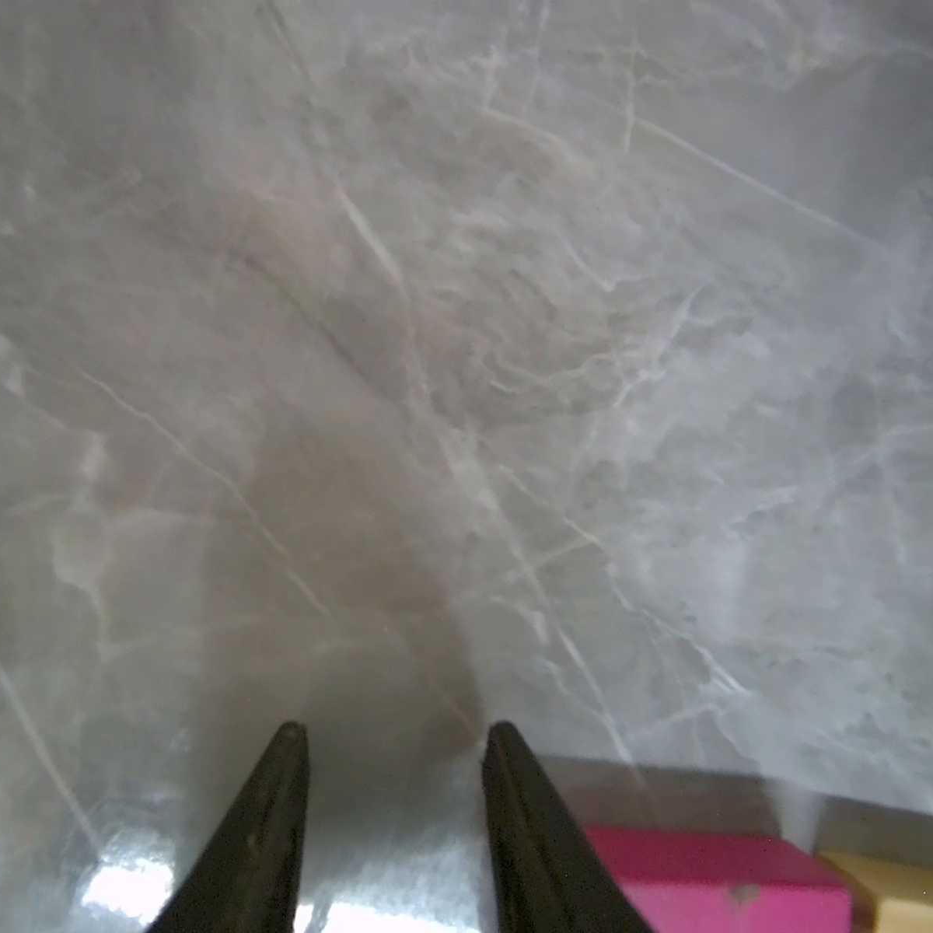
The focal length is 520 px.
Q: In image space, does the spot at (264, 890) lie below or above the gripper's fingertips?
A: below
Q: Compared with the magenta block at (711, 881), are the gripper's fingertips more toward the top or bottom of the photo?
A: top
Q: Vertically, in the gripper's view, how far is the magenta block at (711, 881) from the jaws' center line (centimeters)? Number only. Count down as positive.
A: +1.8
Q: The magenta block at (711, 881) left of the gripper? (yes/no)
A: no
